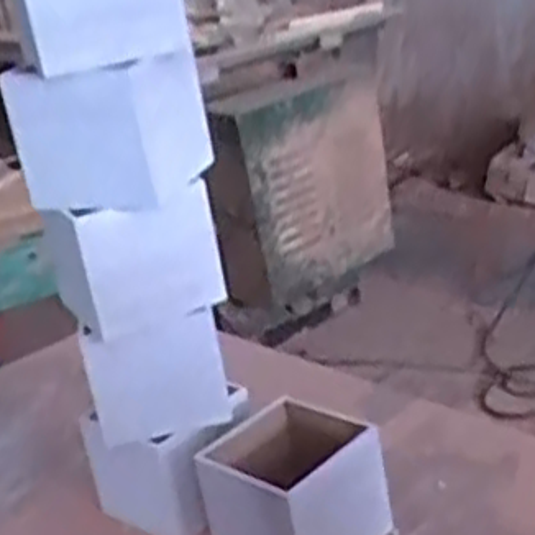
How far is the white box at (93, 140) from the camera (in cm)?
82.8
